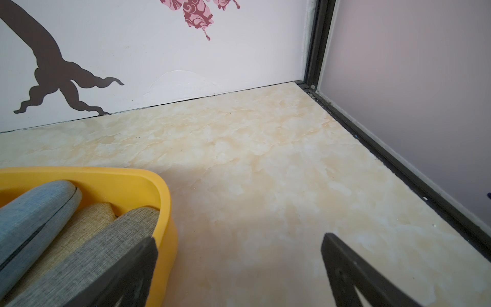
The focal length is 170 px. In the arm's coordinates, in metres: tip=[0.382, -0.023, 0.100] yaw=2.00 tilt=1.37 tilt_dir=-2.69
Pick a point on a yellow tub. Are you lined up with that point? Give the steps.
Yellow tub: at (128, 188)
Spot straight below the gripper: (250, 298)
Error right in the picture ≈ -0.131 m
Error up in the picture ≈ 0.082 m
Picture right, in the arm's axes = (cos(yaw), sin(yaw)) = (cos(2.00), sin(2.00)) = (-0.416, 0.909)
Picture up, in the arm's axes = (-sin(yaw), cos(yaw)) = (-0.909, -0.416)
Move = error right · picture right + error up · picture up = -0.131 · (-0.416, 0.909) + 0.082 · (-0.909, -0.416) = (-0.020, -0.153) m
Target = tip + move = (0.382, -0.023) + (-0.020, -0.153) = (0.362, -0.176) m
Length of the move = √((-0.020)² + (-0.153)²) = 0.154 m
Lined up (within 0.02 m)? 0.154 ≥ 0.02, so no
